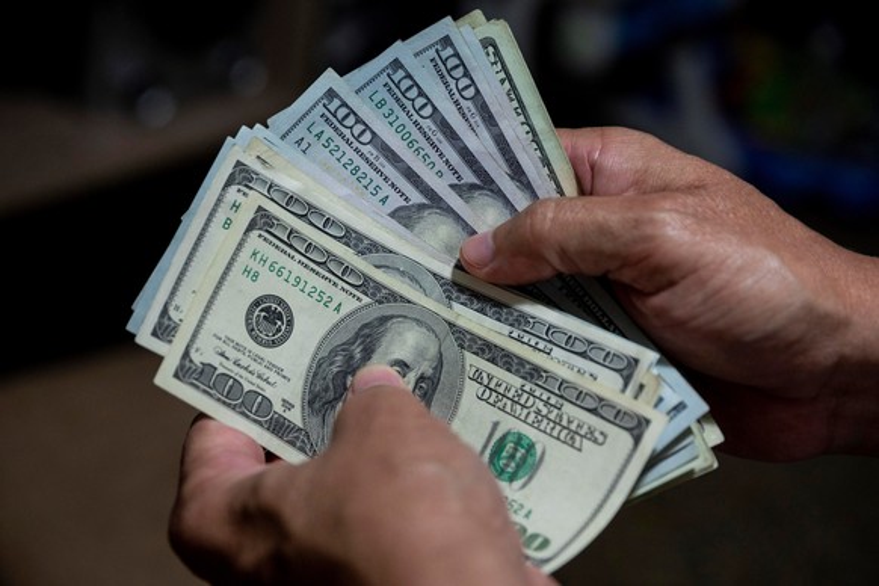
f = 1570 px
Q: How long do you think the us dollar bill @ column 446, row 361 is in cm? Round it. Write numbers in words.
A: fourteen centimetres
